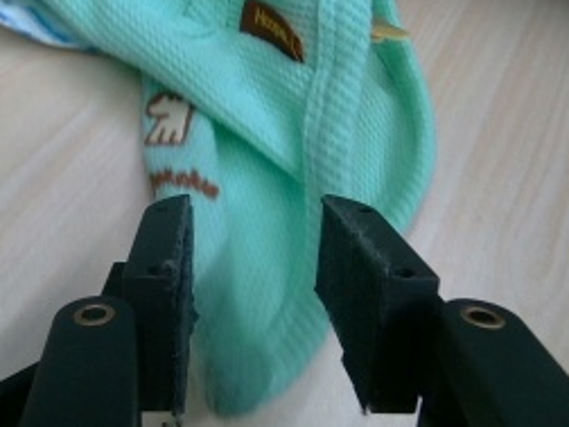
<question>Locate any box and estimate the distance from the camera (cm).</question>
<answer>can't see any box</answer>
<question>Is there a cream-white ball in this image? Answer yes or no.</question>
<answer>no</answer>
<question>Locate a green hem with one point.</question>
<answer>(267, 71)</answer>
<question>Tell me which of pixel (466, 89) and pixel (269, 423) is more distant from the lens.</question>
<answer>pixel (466, 89)</answer>
